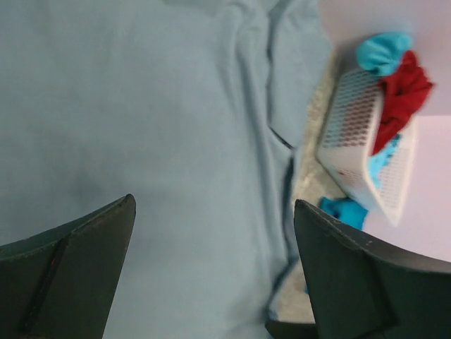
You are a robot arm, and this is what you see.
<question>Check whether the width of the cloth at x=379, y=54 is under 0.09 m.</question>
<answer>Yes.</answer>
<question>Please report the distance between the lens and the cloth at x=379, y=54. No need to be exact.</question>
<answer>0.46 m.</answer>
